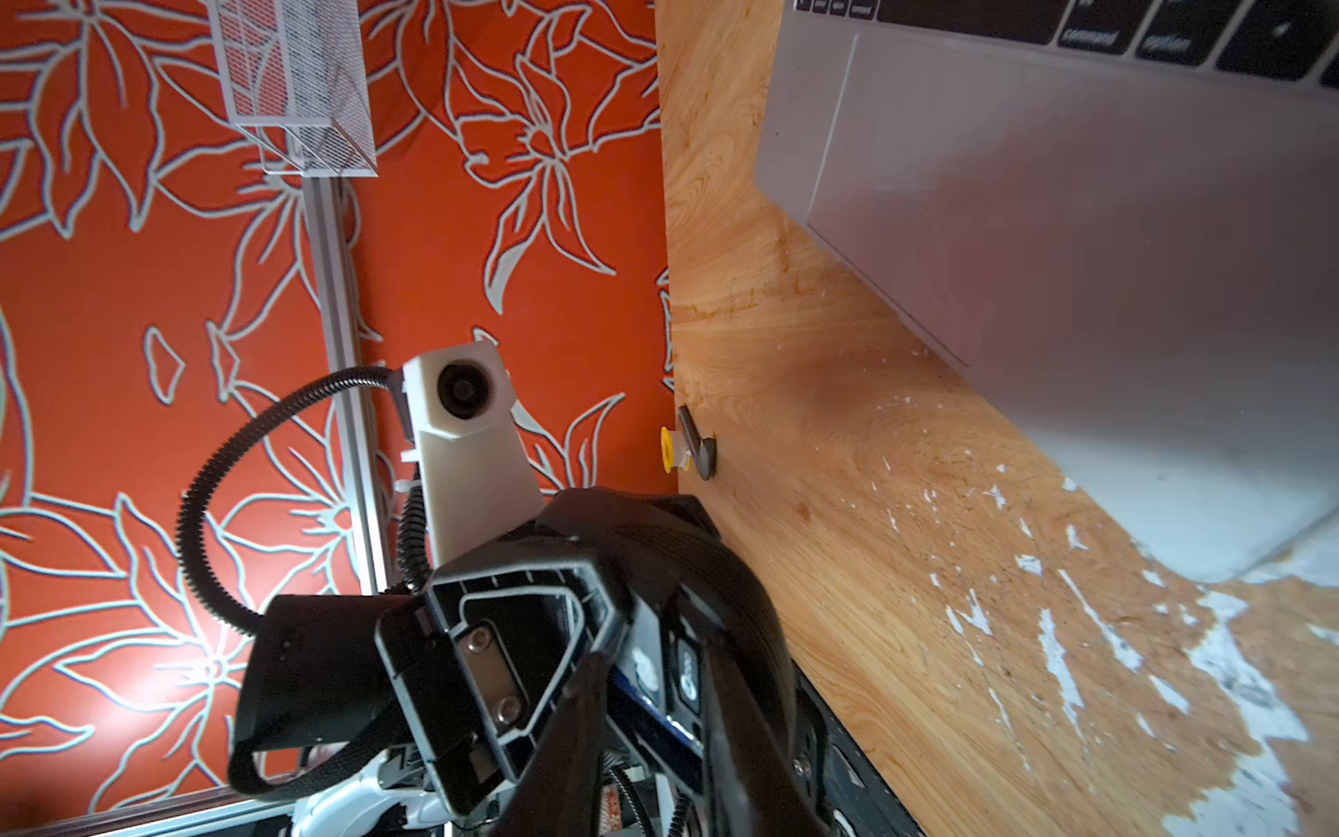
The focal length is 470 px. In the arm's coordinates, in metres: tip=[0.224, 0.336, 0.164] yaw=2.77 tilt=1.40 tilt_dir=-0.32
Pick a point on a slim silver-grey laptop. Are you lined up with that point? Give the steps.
Slim silver-grey laptop: at (1067, 172)
Spot straight below the gripper: (685, 671)
Error right in the image ≈ -0.073 m (measured in the arm's xy plane; from this camera angle, the point appears right of the landing spot)
Error up in the image ≈ 0.080 m
Image right, in the arm's axes = (cos(yaw), sin(yaw)) = (cos(2.77), sin(2.77)) = (-0.932, 0.363)
Image up, in the arm's axes = (-sin(yaw), cos(yaw)) = (-0.363, -0.932)
Move = error right · image right + error up · image up = -0.073 · (-0.932, 0.363) + 0.080 · (-0.363, -0.932) = (0.039, -0.101) m
Target = tip + move = (0.224, 0.336) + (0.039, -0.101) = (0.263, 0.235) m
Length of the move = √(0.039² + (-0.101)²) = 0.108 m
Lined up (within 0.02 m)? 0.108 ≥ 0.02, so no
